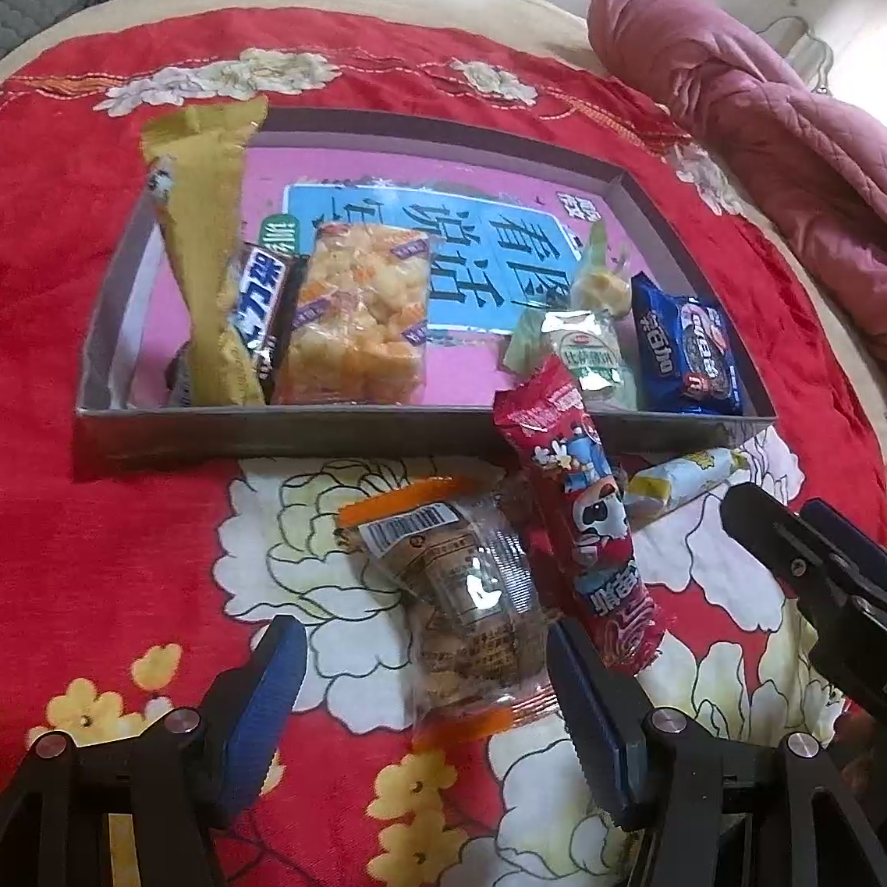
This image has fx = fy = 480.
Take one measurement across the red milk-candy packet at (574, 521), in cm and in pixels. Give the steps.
True span: about 2.6 cm
Endpoints: (548, 533), (621, 501)
Span in the image = sqrt((621 - 548)^2 + (533 - 501)^2) = 80 px
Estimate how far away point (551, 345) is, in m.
0.180
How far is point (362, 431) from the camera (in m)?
0.149
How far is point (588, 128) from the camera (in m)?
0.348
